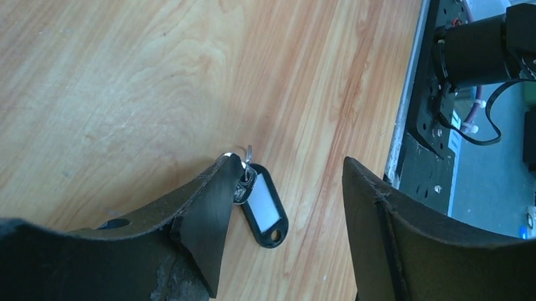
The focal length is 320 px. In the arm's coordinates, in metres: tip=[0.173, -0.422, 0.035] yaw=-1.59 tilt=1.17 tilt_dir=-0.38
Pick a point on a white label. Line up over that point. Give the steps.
White label: at (265, 206)
Where the gripper would land: (255, 164)
Gap right in the image: about 0.007 m
Gap up in the image: about -0.022 m
Image right, in the arm's axes = (cos(yaw), sin(yaw)) = (cos(-1.59), sin(-1.59)) = (-0.019, -1.000)
Image up, in the arm's axes = (-sin(yaw), cos(yaw)) = (1.000, -0.019)
Move = gap right * image right + gap up * image up = 0.007 * (-0.019, -1.000) + (-0.022) * (1.000, -0.019) = (-0.022, -0.007) m
Target = tip + move = (0.173, -0.422) + (-0.022, -0.007) = (0.151, -0.429) m
Length of the move = sqrt((-0.022)^2 + (-0.007)^2) = 0.023 m
Lined up before moving (within 0.02 m)? 0.023 >= 0.02, so no
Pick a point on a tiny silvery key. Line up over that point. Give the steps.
Tiny silvery key: at (247, 165)
Where the gripper would land: (255, 164)
Gap right in the image: about -0.005 m
Gap up in the image: about -0.001 m
Image right, in the arm's axes = (cos(yaw), sin(yaw)) = (cos(-1.59), sin(-1.59)) = (-0.019, -1.000)
Image up, in the arm's axes = (-sin(yaw), cos(yaw)) = (1.000, -0.019)
Move = gap right * image right + gap up * image up = -0.005 * (-0.019, -1.000) + (-0.001) * (1.000, -0.019) = (-0.001, 0.005) m
Target = tip + move = (0.173, -0.422) + (-0.001, 0.005) = (0.172, -0.417) m
Length of the move = sqrt((-0.001)^2 + 0.005^2) = 0.005 m
Lined up before moving (within 0.02 m)? 0.005 < 0.02, so yes
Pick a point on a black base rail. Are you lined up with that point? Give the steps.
Black base rail: at (422, 130)
Where the gripper would land: (255, 164)
Gap right in the image: about 0.179 m
Gap up in the image: about 0.034 m
Image right, in the arm's axes = (cos(yaw), sin(yaw)) = (cos(-1.59), sin(-1.59)) = (-0.019, -1.000)
Image up, in the arm's axes = (-sin(yaw), cos(yaw)) = (1.000, -0.019)
Move = gap right * image right + gap up * image up = 0.179 * (-0.019, -1.000) + 0.034 * (1.000, -0.019) = (0.031, -0.180) m
Target = tip + move = (0.173, -0.422) + (0.031, -0.180) = (0.204, -0.602) m
Length of the move = sqrt(0.031^2 + (-0.180)^2) = 0.183 m
Lined up (within 0.02 m)? 0.183 >= 0.02, so no
